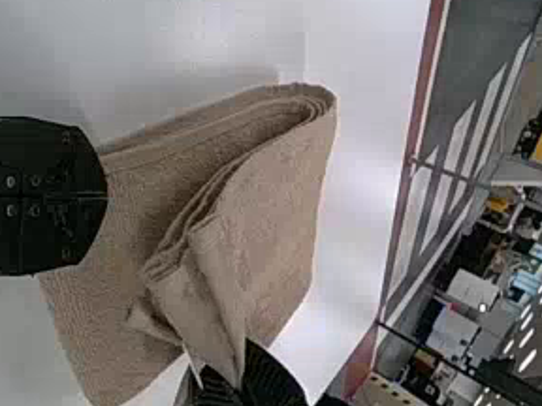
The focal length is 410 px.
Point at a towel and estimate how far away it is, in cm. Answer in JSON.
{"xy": [189, 281], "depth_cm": 20.2}
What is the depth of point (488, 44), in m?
3.772
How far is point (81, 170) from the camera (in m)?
0.169
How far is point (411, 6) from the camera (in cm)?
40.3
